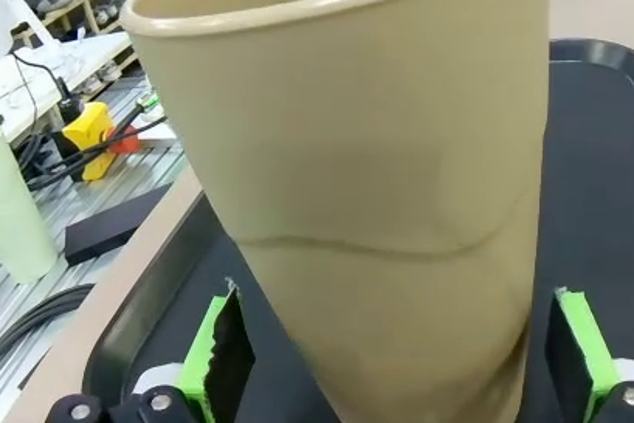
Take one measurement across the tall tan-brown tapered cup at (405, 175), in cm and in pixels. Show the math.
Real size: about 6.9 cm
Opposite edges: (243, 254), (546, 108)
Apparent size = sqrt((546 - 243)^2 + (254 - 108)^2) = 336 px
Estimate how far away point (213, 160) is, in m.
0.099
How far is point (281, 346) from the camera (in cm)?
22.1
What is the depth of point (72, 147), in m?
0.643
